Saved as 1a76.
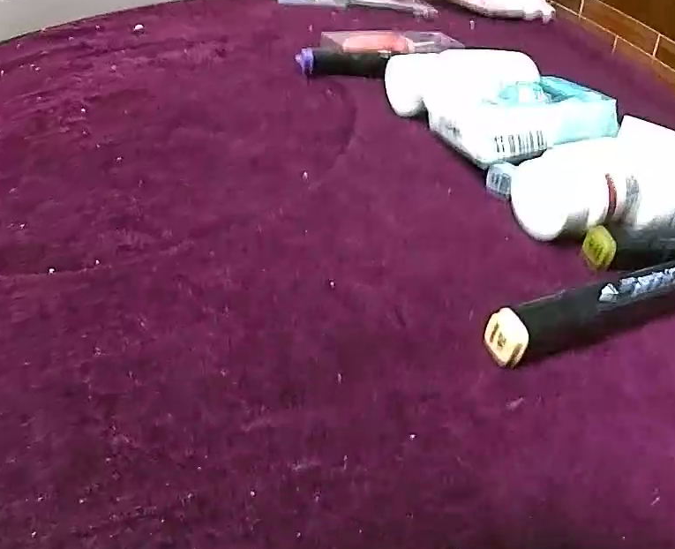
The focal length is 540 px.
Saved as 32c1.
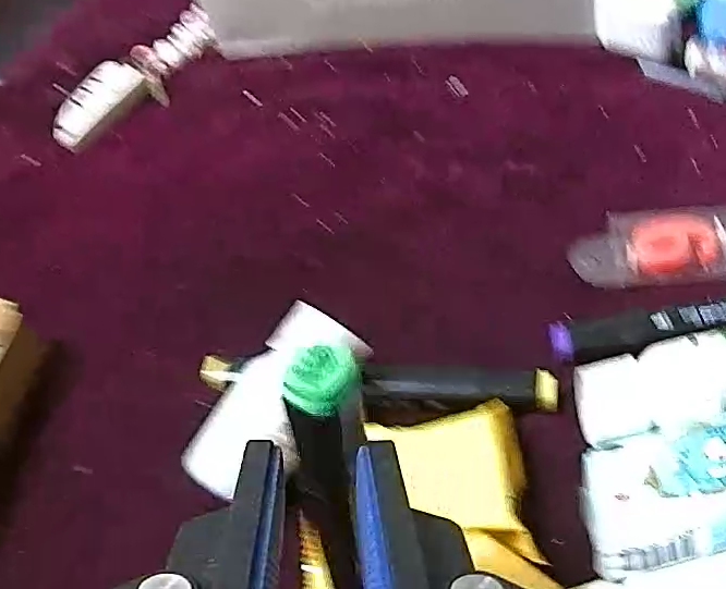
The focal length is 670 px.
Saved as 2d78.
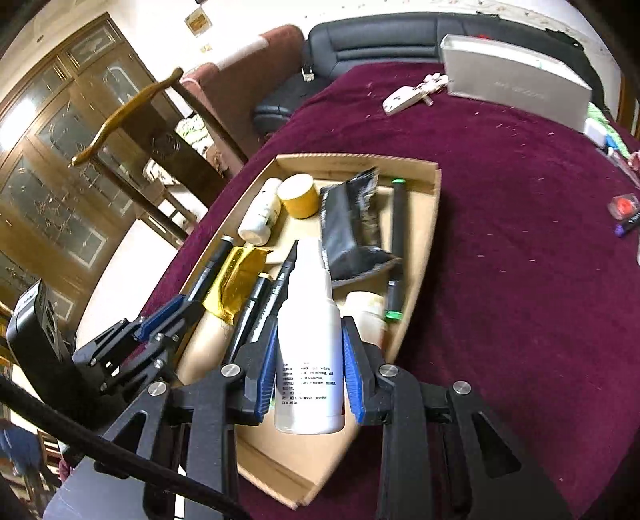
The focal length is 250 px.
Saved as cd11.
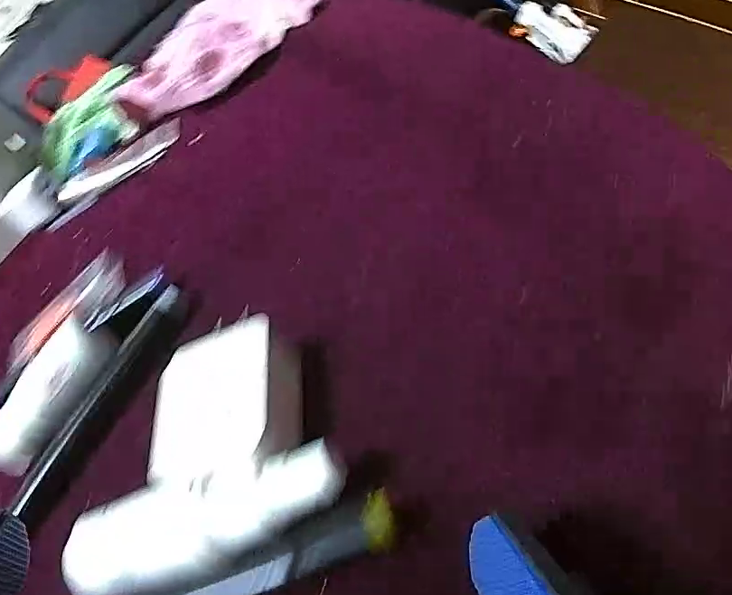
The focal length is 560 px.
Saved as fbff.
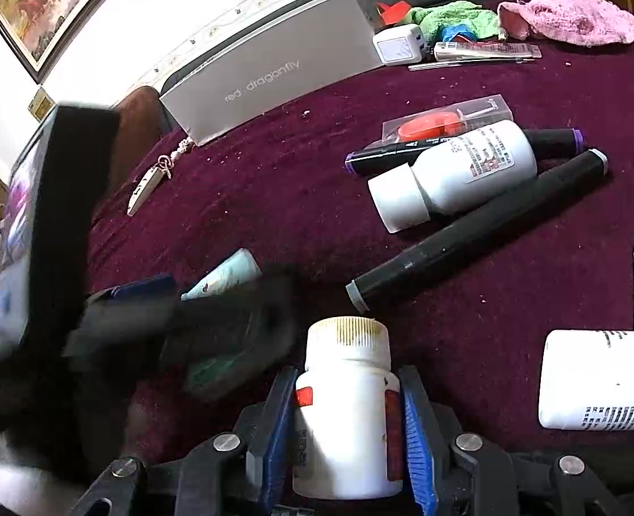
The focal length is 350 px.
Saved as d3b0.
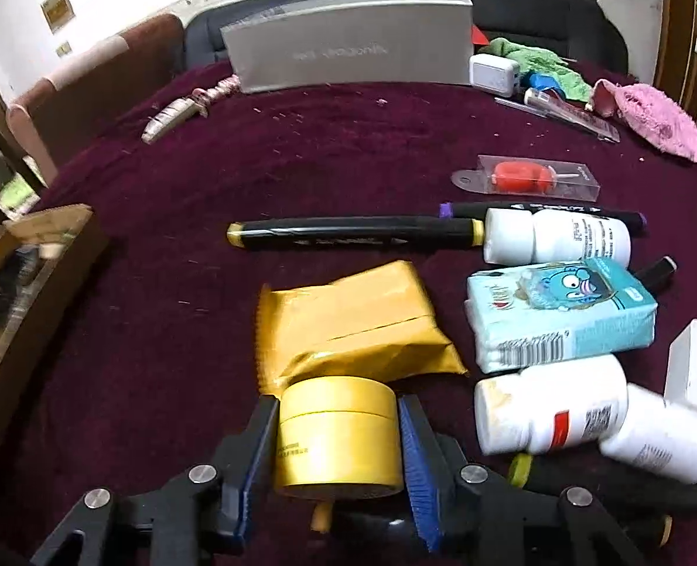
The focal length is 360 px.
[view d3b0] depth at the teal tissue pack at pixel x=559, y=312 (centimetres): 11.8
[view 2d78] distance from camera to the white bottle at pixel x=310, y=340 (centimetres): 9.6
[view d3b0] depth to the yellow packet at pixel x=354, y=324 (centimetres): 13.8
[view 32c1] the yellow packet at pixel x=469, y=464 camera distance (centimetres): 21.7
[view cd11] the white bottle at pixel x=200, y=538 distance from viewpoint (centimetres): 14.2
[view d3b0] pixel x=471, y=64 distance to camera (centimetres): 30.2
